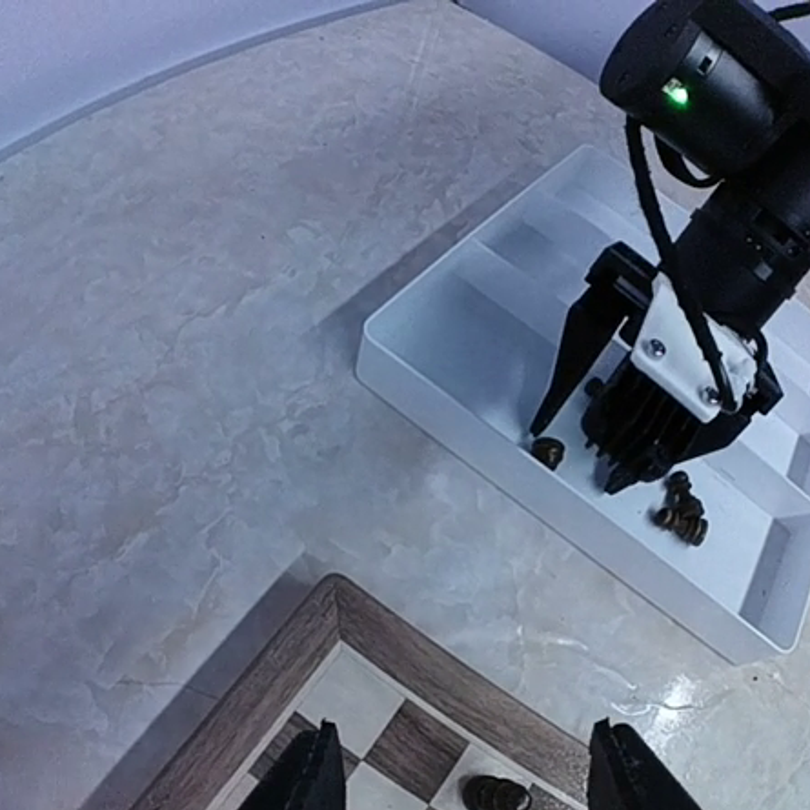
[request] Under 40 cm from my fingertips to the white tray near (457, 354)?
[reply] Yes
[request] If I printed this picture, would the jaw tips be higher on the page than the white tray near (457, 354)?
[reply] No
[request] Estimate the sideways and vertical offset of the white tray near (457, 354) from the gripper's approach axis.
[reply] Right by 0.1 cm, down by 2.5 cm
